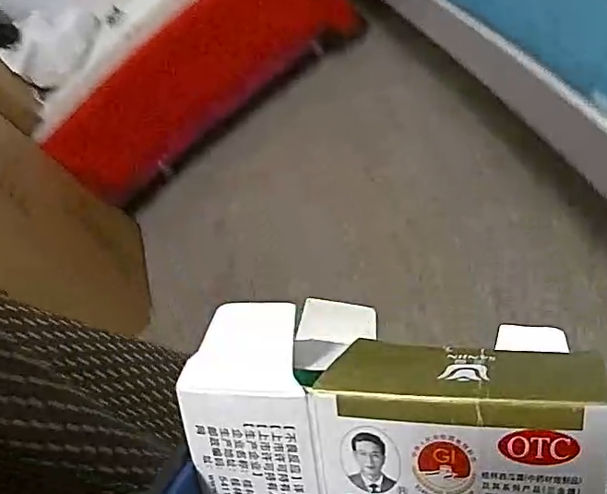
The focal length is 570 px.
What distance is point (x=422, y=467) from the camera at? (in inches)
The camera is 3.3 inches from point (x=422, y=467).
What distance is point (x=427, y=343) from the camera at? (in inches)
The camera is 33.4 inches from point (x=427, y=343).
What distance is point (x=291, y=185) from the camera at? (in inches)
The camera is 47.9 inches from point (x=291, y=185).
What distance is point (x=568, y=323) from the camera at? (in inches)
The camera is 28.8 inches from point (x=568, y=323).
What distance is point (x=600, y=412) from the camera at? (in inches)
The camera is 2.8 inches from point (x=600, y=412).
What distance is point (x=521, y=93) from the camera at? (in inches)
The camera is 22.1 inches from point (x=521, y=93).
